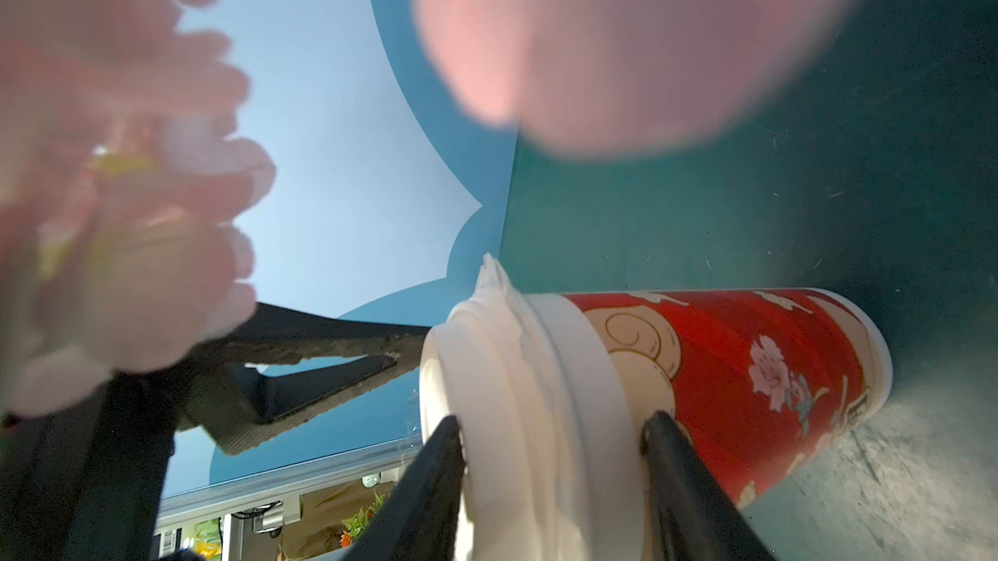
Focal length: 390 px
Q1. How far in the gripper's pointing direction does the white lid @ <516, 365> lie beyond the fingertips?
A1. 0.2 in

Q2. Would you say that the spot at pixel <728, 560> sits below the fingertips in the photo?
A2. yes

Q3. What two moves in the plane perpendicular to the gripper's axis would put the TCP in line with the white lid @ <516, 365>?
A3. 0.3 in left, then 0.8 in up

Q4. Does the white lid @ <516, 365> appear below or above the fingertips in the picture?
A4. above

